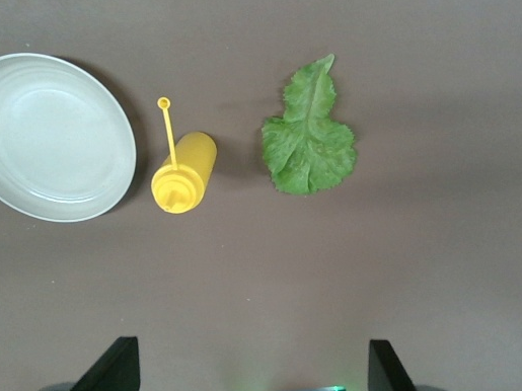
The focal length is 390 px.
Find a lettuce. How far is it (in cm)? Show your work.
Position in the image: (307, 144)
Endpoints: (291, 77), (319, 190)
Apparent span = sqrt((319 - 291)^2 + (190 - 77)^2) = 116 px
Real span: about 14.3 cm
Depth = focal length * real span / apparent span = 390 * 14.3 / 116 = 48.1 cm
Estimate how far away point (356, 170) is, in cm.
50.5
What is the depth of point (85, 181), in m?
0.49
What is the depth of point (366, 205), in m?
0.53
